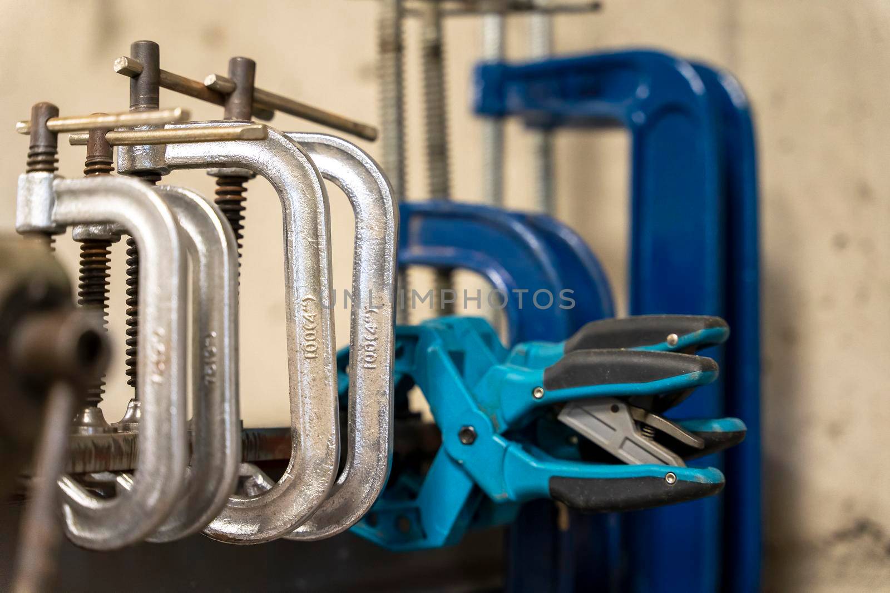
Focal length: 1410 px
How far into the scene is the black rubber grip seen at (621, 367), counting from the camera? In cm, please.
Approx. 56.7 cm
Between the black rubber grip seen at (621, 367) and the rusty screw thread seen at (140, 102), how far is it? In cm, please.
Approx. 22.1 cm
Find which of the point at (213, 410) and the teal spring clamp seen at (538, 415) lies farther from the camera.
The teal spring clamp seen at (538, 415)
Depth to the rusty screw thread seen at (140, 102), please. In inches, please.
Approx. 22.3 in
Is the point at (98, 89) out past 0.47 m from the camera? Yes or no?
Yes
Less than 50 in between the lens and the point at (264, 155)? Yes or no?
Yes
